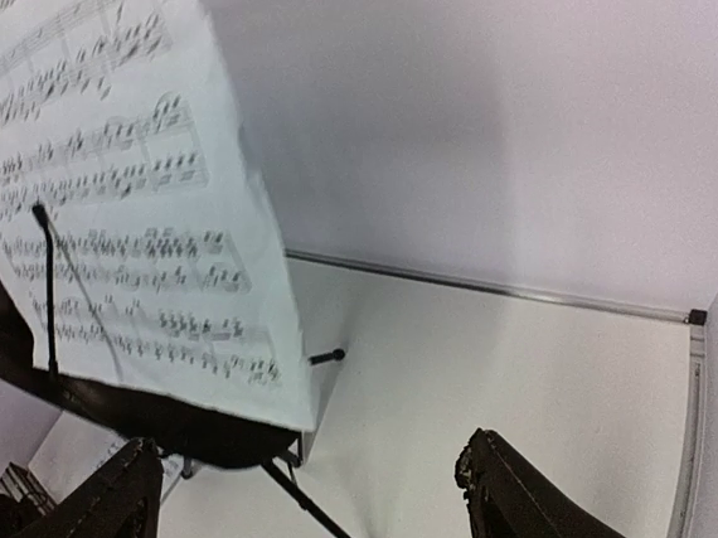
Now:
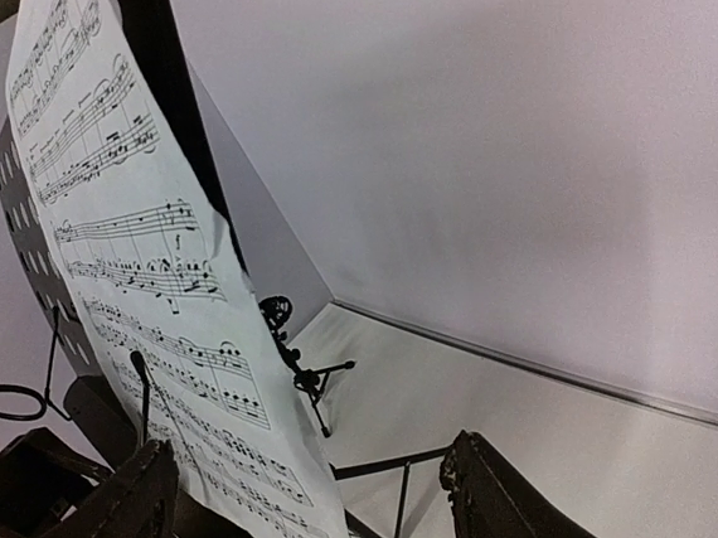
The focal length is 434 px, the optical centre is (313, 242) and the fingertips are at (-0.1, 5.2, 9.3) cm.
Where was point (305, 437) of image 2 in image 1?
[247, 179]
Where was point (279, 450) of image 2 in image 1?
[216, 209]
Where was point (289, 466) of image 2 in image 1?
[226, 229]
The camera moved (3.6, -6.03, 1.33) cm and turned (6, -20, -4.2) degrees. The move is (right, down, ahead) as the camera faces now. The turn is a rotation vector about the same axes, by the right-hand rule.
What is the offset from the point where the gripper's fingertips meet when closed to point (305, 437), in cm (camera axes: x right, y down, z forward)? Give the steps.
Match in image 1: (247, 179)
Lens distortion: small
With the camera's turn undone = (247, 179) rotated by (-6, 20, 4.2) degrees = (403, 226)
Shift in y = 226 - 437 = -211 px
Pixels from centre = 226 - 242 = -16 px
Depth = (focal length * move down - pixels from centre * move ahead) / shift = (434 * (-6.03) - (-16) * 1.33) / (-211) = (-2617.02 - (-21.28)) / (-211) = -2595.74 / (-211) = 12.3 cm
Right of the camera: about -0.3 cm
Down from the camera: about 5.9 cm
Offset = (right, down, depth) - fingertips = (-0.3, 5.9, 12.3) - (-0.1, 5.2, 9.3) = (-0.2, 0.7, 3.0) cm
Between the fingers? no
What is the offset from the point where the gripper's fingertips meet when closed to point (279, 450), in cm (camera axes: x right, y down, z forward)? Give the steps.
Match in image 1: (216, 209)
Lens distortion: too large to triangulate
Depth by eye: about 13.2 cm
Right of the camera: about -1.2 cm
Down from the camera: about 6.9 cm
Offset = (right, down, depth) - fingertips = (-1.2, 6.9, 13.2) - (-0.1, 5.2, 9.3) = (-1.1, 1.7, 3.9) cm
Between the fingers? no
